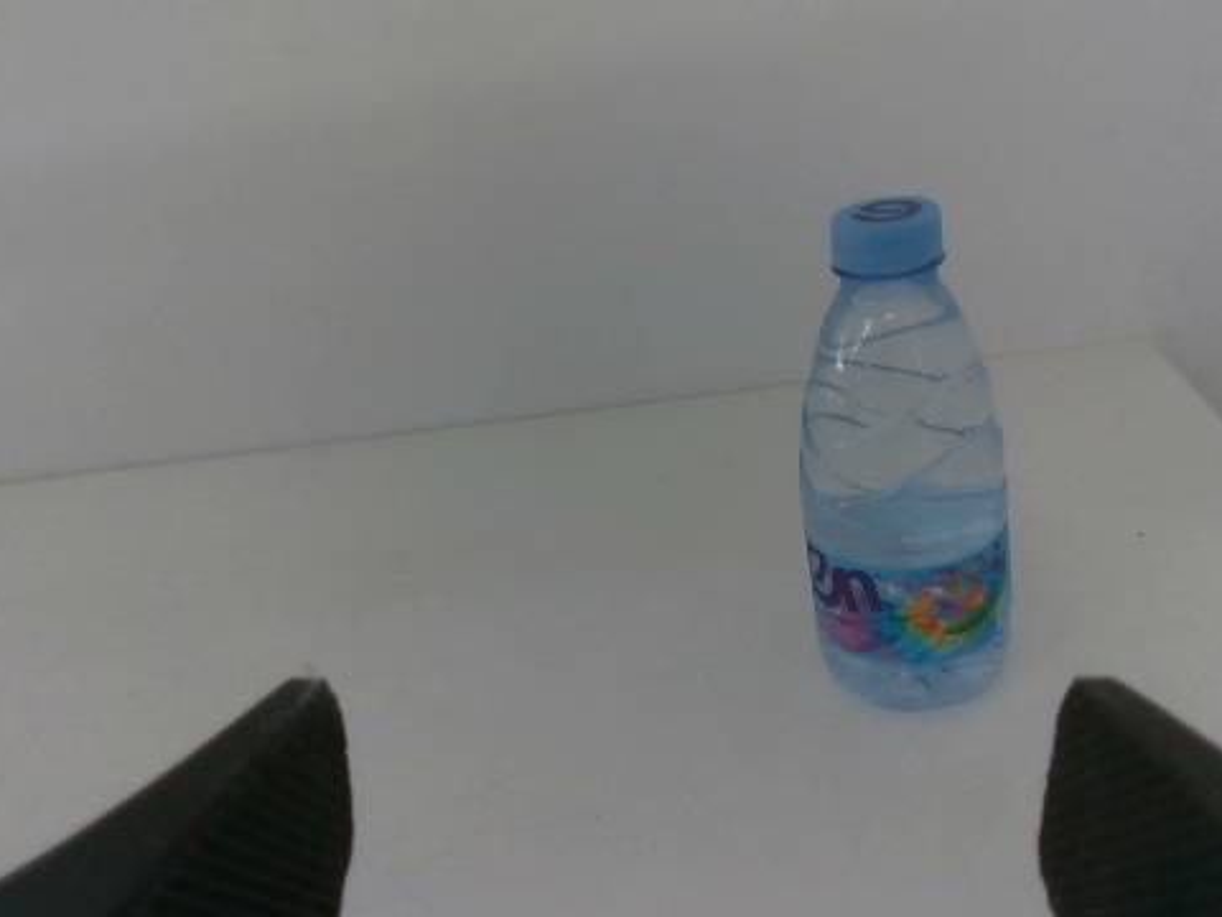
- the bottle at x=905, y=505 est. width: 59 mm.
